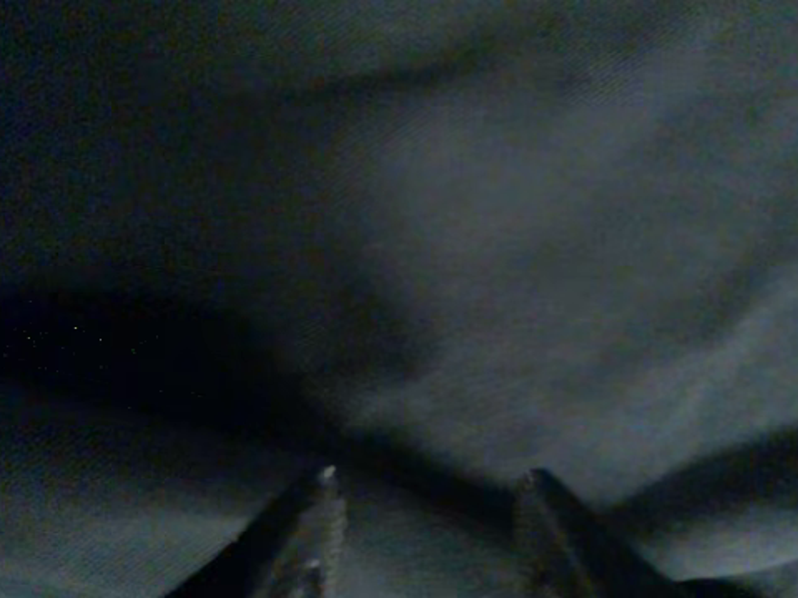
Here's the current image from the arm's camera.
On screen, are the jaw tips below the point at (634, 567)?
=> No.
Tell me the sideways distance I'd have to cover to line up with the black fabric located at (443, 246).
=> Right 4 mm.
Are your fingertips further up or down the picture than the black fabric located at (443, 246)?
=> Down.
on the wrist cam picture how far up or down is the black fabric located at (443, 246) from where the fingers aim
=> Up 32 mm.
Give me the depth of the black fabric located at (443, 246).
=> 118 mm.
